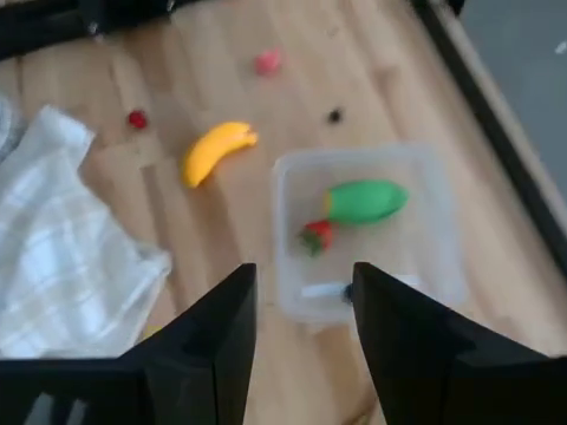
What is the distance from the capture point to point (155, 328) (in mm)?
407

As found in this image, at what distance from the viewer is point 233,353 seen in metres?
0.071

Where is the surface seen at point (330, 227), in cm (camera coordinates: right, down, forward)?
(4.9, 1.6, 40.7)

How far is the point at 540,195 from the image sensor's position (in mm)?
429

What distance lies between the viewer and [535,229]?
43.2 centimetres

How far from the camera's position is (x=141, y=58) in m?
0.503

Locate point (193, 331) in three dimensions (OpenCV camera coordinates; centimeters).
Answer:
(-1.6, 2.1, 6.6)

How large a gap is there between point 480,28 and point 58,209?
5.659ft

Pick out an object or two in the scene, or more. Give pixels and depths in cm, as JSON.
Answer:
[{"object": "banana", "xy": [215, 150], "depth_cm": 43.8}, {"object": "container", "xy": [425, 218], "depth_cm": 43.7}]

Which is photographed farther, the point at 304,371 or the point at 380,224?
the point at 380,224

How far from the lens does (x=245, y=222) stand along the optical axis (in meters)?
0.438

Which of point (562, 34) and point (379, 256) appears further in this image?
point (562, 34)

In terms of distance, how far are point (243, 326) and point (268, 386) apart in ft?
1.133

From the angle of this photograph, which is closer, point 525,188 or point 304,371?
point 304,371

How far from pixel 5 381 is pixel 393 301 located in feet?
0.217

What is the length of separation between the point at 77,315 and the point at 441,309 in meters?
0.397

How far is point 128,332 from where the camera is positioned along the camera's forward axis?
0.395 meters

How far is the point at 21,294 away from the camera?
355 millimetres
